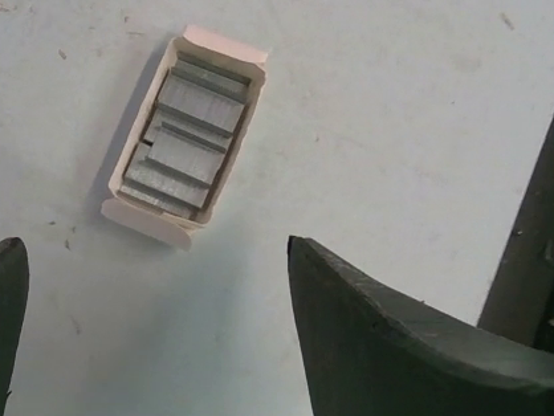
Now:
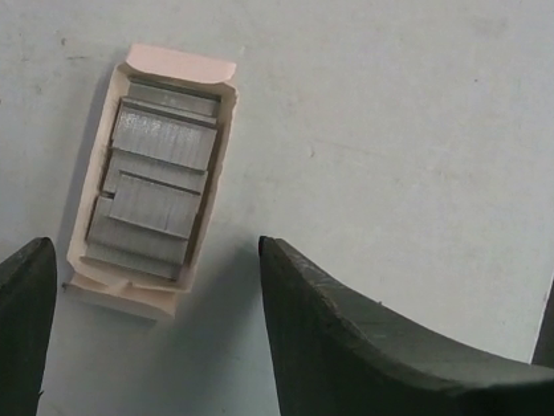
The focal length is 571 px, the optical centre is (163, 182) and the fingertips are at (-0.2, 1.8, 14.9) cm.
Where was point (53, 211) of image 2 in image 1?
[97, 151]
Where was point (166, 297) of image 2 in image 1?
[185, 230]
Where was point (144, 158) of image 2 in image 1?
[182, 116]
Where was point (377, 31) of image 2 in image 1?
[380, 52]
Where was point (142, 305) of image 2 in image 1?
[165, 229]
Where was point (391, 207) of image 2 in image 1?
[375, 191]
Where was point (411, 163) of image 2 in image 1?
[395, 159]
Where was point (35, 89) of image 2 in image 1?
[96, 52]
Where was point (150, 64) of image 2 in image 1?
[203, 40]
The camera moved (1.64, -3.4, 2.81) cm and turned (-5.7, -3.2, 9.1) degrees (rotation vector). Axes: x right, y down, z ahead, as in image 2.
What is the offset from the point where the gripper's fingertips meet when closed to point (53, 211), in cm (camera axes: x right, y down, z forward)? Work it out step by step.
Match in image 1: (97, 151)
Lens distortion: small
With the camera's turn undone = (97, 151) rotated by (5.7, 3.2, -9.1) degrees = (120, 102)
Disparity in y = 102 - 211 = -109 px
Pixels from centre = 102 - 182 = -80 px
Depth = (focal length * move down - pixels from centre * move ahead) / disparity = (571 * (-3.4) - (-80) * 2.81) / (-109) = (-1941.4 - (-224.8)) / (-109) = -1716.6 / (-109) = 15.7 cm
Right of the camera = (x - centre x) * depth / focal length = (53 - 163) * 15.7 / 571 = -3.0 cm
Down from the camera = (y - centre y) * depth / focal length = (211 - 182) * 15.7 / 571 = 0.8 cm
Offset = (right, down, depth) - fingertips = (-3.0, 0.8, 15.7) - (-0.2, 1.8, 14.9) = (-2.8, -1.0, 0.8) cm
Between the fingers? maybe
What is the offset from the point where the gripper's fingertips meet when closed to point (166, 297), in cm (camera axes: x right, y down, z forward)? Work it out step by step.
Match in image 1: (185, 230)
Lens distortion: small
With the camera's turn undone = (185, 230) rotated by (5.7, 3.2, -9.1) degrees = (220, 167)
Disparity in y = 167 - 297 = -130 px
Pixels from centre = 167 - 182 = -15 px
Depth = (focal length * move down - pixels from centre * move ahead) / disparity = (571 * (-3.4) - (-15) * 2.81) / (-130) = (-1941.4 - (-42.15)) / (-130) = -1899.25 / (-130) = 14.6 cm
Right of the camera = (x - centre x) * depth / focal length = (166 - 163) * 14.6 / 571 = 0.1 cm
Down from the camera = (y - centre y) * depth / focal length = (297 - 182) * 14.6 / 571 = 2.9 cm
Offset = (right, down, depth) - fingertips = (0.1, 2.9, 14.6) - (-0.2, 1.8, 14.9) = (0.3, 1.1, -0.3) cm
Between the fingers? yes
